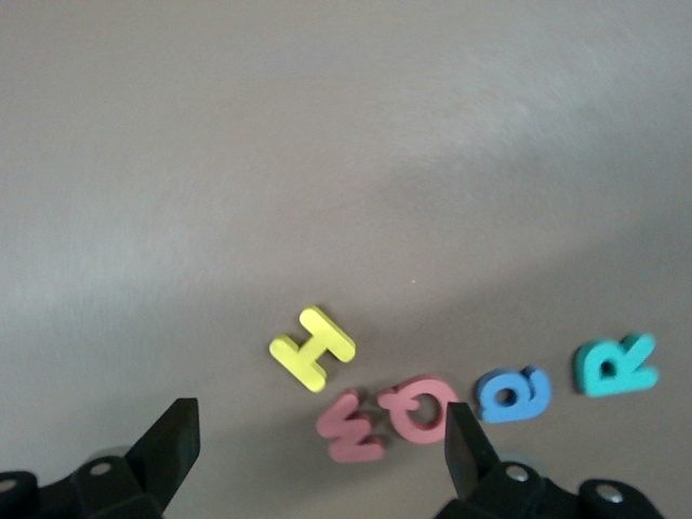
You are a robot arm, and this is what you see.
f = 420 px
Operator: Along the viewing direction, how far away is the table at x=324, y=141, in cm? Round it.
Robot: 19 centimeters.
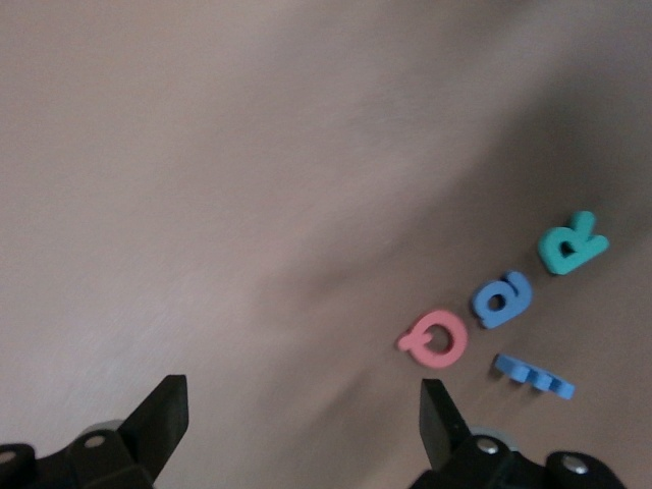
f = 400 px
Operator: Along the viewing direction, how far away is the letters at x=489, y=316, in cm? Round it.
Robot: 22 centimeters.
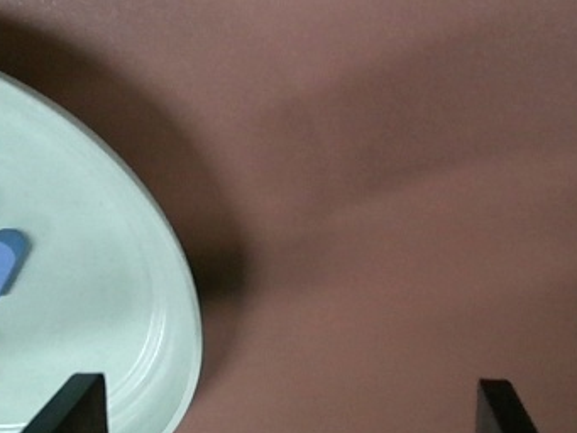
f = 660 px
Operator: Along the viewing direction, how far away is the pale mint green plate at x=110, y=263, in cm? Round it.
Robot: 24 centimeters.
